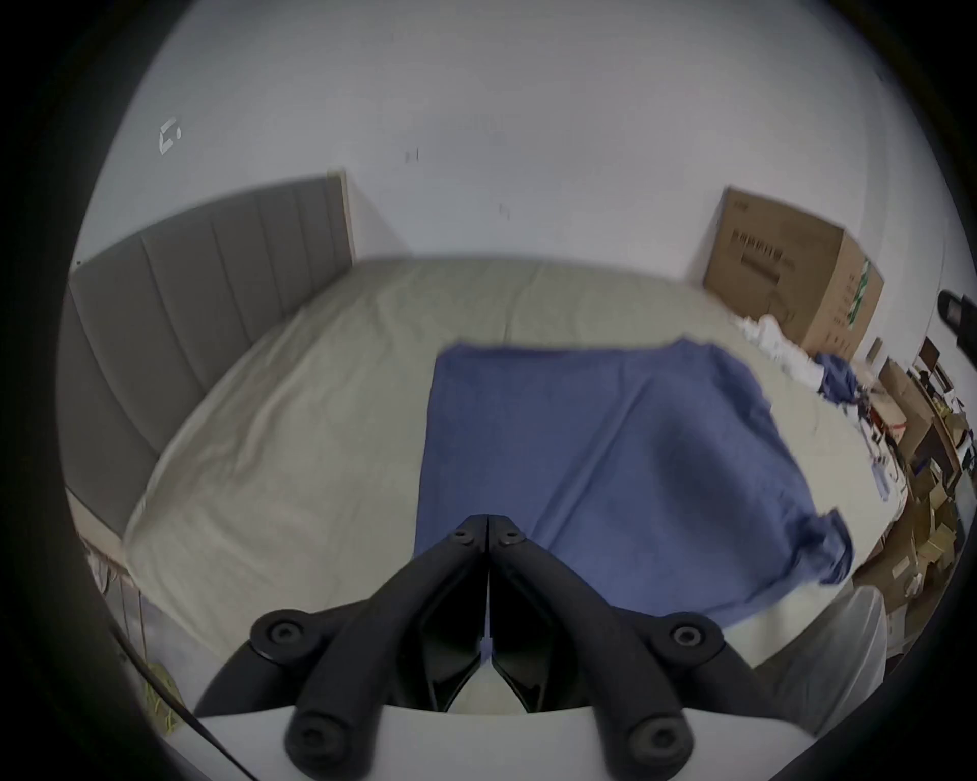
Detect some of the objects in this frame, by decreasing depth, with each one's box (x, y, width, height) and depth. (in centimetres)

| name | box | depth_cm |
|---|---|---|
| blue cloth | [415, 340, 437, 285] | 30.0 |
| white cloth | [124, 259, 769, 405] | 27.7 |

